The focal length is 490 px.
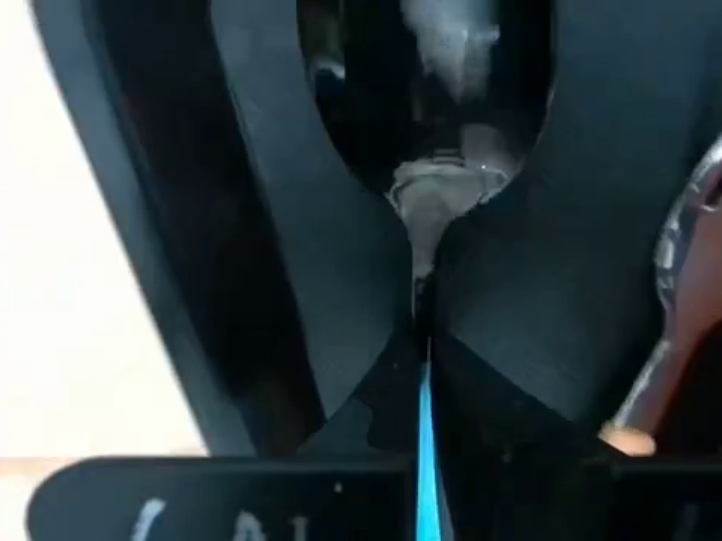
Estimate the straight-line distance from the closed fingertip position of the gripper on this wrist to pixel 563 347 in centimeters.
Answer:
3.5

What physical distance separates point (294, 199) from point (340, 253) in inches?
0.62

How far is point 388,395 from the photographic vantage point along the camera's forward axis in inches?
2.89

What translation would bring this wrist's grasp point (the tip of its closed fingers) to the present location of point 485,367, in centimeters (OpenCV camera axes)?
(0.9, -0.3, -2.5)

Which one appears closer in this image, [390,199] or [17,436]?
[390,199]

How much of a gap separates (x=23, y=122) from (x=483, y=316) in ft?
0.368

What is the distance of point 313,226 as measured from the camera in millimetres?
109

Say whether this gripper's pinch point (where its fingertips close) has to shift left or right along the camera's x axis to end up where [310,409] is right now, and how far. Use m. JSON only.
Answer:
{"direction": "left", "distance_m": 0.026}

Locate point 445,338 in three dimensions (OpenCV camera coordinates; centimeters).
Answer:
(1.7, 1.4, 9.9)

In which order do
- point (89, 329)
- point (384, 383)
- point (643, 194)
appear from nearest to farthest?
point (384, 383), point (643, 194), point (89, 329)

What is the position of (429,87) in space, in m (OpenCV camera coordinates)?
(0.014, -0.036, 0.097)

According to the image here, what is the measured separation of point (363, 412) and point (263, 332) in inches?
2.17

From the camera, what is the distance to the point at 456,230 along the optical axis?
0.106 meters

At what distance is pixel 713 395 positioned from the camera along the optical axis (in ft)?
0.365

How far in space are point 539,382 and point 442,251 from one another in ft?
0.136

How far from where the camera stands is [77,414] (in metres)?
0.138

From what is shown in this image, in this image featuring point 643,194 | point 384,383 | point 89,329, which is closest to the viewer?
point 384,383

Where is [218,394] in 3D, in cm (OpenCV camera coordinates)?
(-3.5, 3.1, 12.1)

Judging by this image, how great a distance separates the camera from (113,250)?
0.389ft

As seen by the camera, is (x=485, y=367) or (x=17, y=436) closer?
(x=485, y=367)

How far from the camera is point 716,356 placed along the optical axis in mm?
108

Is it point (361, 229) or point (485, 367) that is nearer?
point (485, 367)

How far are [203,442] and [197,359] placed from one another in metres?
0.027

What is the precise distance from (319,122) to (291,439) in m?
0.078

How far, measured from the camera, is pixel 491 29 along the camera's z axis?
91 millimetres

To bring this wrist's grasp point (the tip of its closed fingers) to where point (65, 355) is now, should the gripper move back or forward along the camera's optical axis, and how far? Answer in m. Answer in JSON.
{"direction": "forward", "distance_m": 0.022}

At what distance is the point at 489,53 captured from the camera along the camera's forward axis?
0.305 ft
